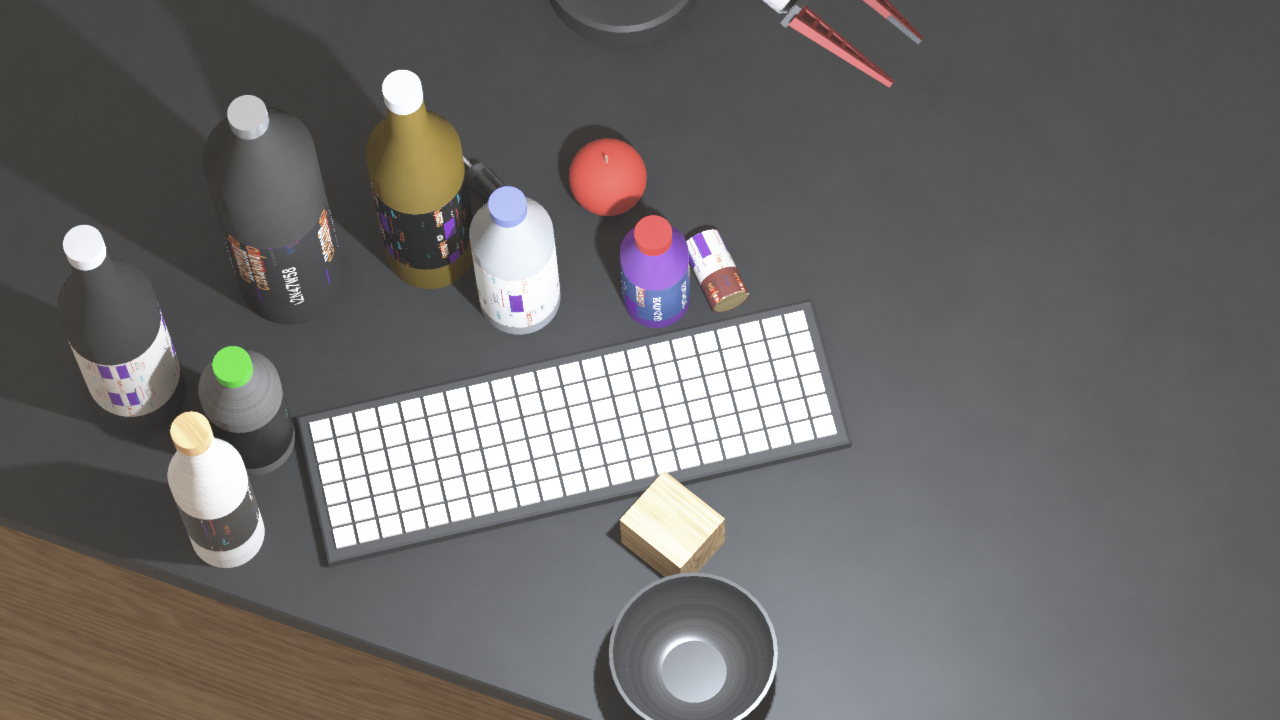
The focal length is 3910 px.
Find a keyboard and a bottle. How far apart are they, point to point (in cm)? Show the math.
Keyboard: at (571, 432), depth ≈ 318.1 cm
Bottle: at (419, 188), depth ≈ 307.4 cm
Gap in the image plane ≈ 22.7 cm
Depth gap = 318.1 - 307.4 = 10.7 cm
Distance = √(gap in the image plane² + depth gap²) = √(22.7² + 10.7²) = 25.1 cm
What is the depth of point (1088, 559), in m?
3.15
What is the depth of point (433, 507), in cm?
316.0
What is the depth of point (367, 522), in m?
3.16
